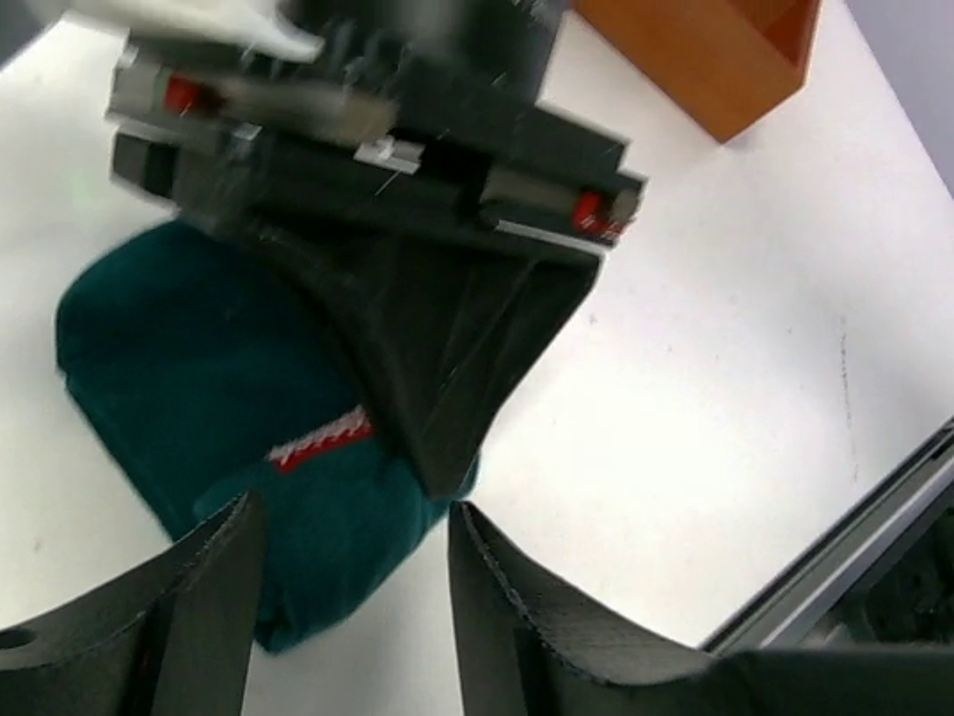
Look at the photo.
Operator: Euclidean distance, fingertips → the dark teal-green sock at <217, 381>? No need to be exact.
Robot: 8 centimeters
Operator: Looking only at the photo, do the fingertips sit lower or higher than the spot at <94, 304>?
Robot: lower
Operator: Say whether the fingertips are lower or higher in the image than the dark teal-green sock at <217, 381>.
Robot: lower
